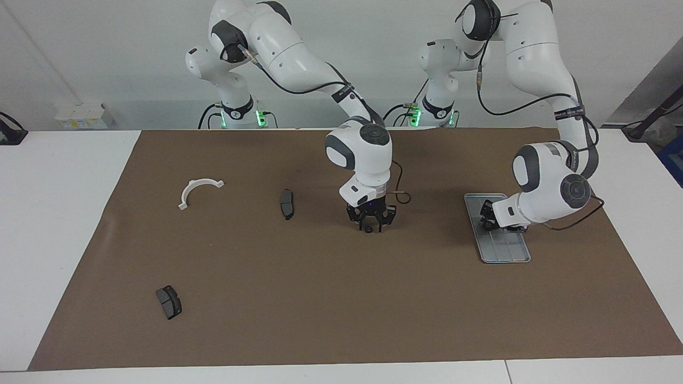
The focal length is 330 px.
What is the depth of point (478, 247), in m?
0.960
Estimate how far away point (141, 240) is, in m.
0.954
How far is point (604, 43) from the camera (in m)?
1.699
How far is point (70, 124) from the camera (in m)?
1.858
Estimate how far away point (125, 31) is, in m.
1.539
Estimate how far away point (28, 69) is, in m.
1.666
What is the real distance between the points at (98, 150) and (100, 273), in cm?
49.6
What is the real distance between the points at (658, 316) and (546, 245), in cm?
30.3
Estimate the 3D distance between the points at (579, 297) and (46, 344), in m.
1.357
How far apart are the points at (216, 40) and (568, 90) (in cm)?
83.3
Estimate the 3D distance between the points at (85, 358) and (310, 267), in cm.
56.7
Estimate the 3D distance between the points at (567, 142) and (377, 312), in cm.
60.7
